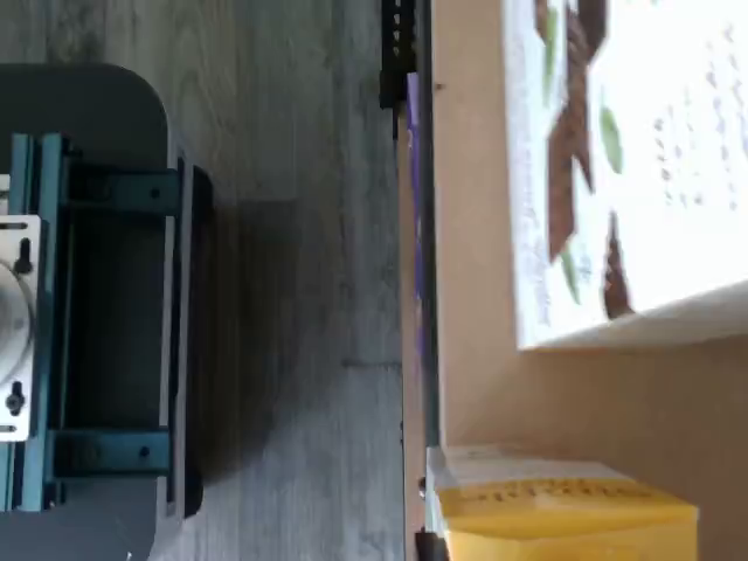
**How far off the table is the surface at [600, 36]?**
12.8cm

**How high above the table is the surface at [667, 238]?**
15.0cm

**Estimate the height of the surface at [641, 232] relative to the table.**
14.0cm

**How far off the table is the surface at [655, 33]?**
15.6cm

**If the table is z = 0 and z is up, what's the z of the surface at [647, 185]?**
14.5cm

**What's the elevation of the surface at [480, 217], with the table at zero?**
0.0cm

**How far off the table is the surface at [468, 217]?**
0.0cm

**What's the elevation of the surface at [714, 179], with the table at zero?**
16.9cm

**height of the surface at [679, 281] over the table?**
15.1cm

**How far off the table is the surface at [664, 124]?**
15.5cm

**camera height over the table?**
26.7cm

